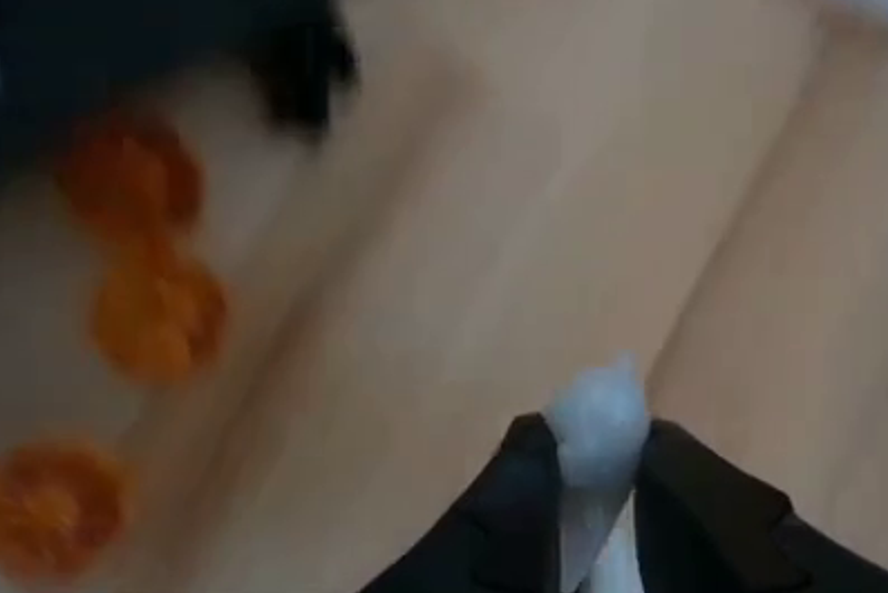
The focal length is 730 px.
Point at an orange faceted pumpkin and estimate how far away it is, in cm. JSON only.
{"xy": [52, 491], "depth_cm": 12.5}
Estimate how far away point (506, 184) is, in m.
0.16
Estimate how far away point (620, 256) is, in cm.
17.3
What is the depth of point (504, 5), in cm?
16.0
